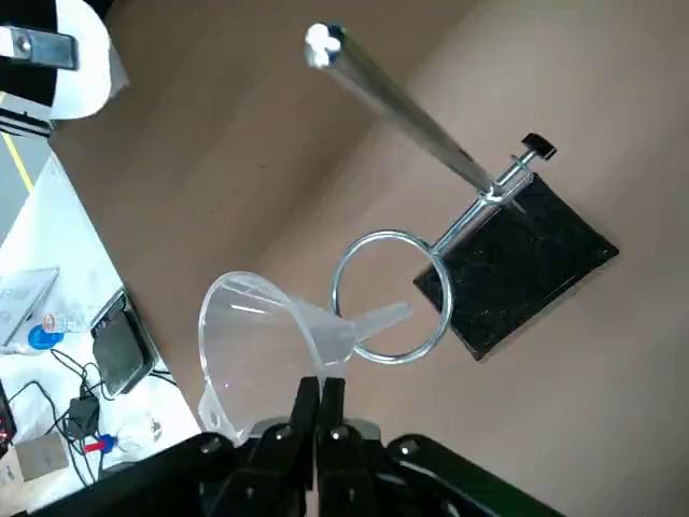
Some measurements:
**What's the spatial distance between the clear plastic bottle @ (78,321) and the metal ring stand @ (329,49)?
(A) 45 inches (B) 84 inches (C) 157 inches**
A

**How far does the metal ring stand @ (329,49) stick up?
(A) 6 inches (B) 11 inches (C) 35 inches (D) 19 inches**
D

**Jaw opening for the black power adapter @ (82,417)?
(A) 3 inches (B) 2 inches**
A

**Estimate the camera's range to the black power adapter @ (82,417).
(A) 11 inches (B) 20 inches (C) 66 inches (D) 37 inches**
D

